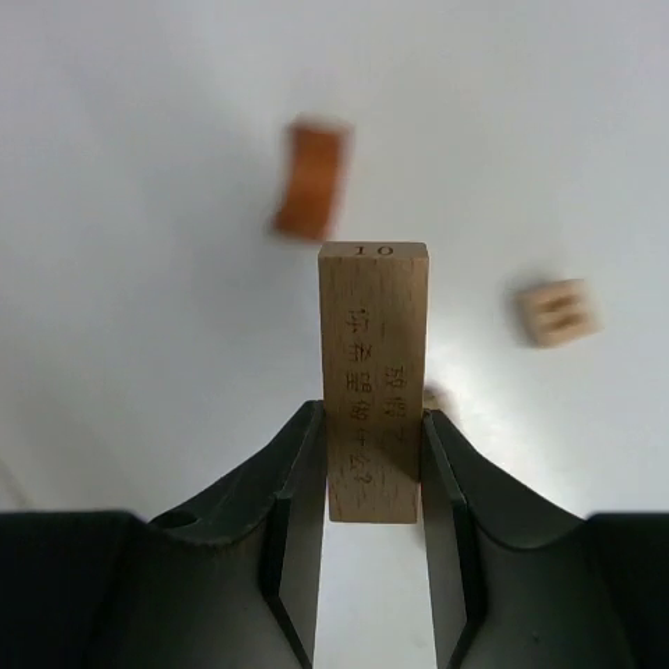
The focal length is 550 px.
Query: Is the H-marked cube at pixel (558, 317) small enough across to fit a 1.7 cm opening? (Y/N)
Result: N
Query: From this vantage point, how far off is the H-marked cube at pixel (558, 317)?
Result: 11.6 in
